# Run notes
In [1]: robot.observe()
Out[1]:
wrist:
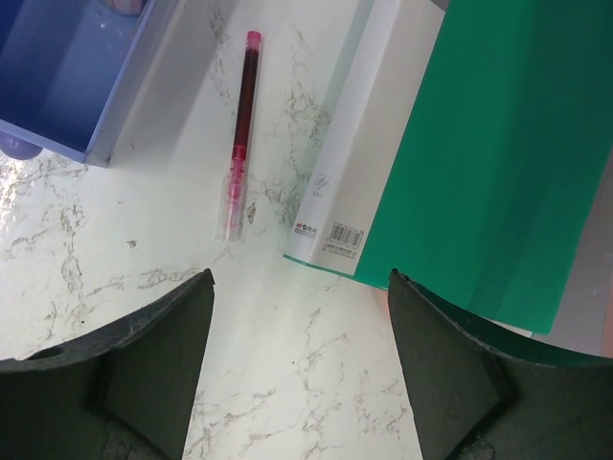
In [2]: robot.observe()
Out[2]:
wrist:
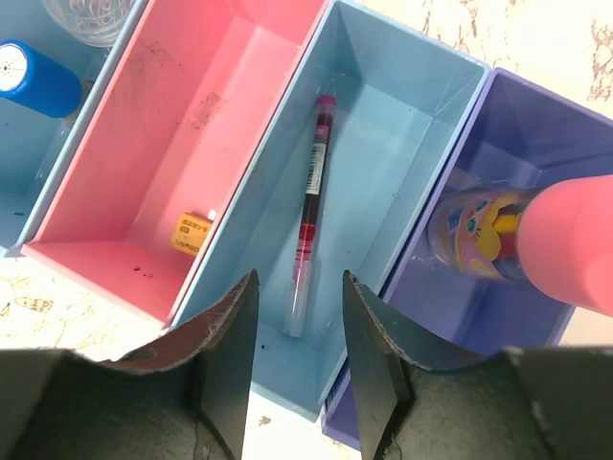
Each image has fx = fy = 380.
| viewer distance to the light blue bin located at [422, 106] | 21.8 cm |
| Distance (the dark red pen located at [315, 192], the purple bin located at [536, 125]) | 11.6 cm |
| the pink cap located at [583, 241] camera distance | 9.9 cm |
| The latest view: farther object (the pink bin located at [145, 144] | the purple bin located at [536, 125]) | the pink bin |
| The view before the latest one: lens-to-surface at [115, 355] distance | 7.5 cm |
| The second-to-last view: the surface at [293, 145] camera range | 27.0 cm |
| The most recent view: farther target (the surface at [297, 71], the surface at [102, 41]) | the surface at [102, 41] |
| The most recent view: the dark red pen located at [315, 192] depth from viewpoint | 22.1 cm |
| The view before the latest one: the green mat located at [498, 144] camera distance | 27.7 cm |
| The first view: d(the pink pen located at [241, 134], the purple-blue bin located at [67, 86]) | 10.5 cm |
